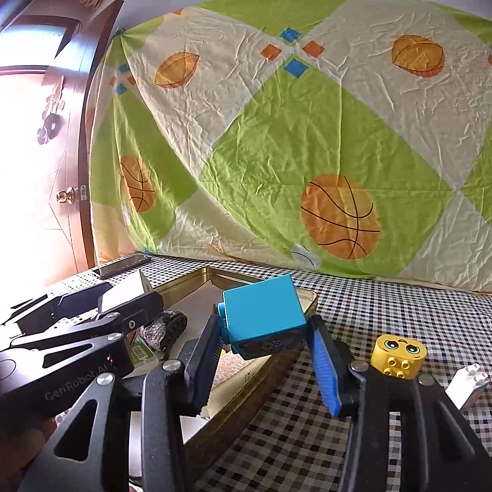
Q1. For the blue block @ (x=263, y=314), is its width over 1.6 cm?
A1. Yes.

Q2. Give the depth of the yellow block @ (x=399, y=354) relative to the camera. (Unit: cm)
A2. Estimated at 19.8 cm.

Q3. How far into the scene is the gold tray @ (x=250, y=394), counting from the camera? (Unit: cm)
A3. I'd say 15.4 cm.

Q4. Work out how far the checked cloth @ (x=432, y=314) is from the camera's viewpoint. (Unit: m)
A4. Somewhere near 0.311 m.

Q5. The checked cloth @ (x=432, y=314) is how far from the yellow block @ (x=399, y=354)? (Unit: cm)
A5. Somewhere around 18.2 cm.

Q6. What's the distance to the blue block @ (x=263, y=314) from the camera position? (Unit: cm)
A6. Roughly 11.1 cm.

